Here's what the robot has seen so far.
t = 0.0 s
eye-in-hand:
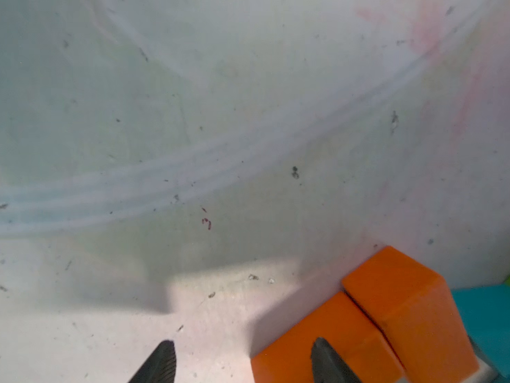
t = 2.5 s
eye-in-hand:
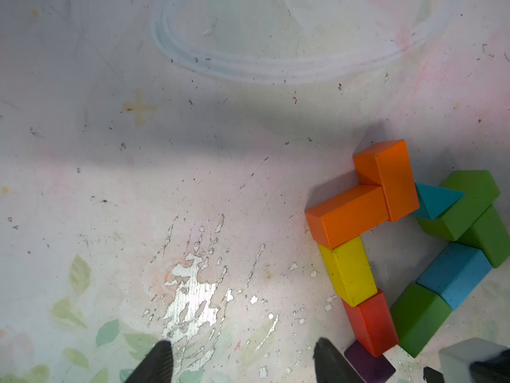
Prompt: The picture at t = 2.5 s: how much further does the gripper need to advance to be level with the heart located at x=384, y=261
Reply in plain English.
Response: The heart located at x=384, y=261 is 13.2 cm ahead.

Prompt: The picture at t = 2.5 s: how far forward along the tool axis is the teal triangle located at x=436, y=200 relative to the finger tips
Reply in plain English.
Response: Approx. 12.6 cm.

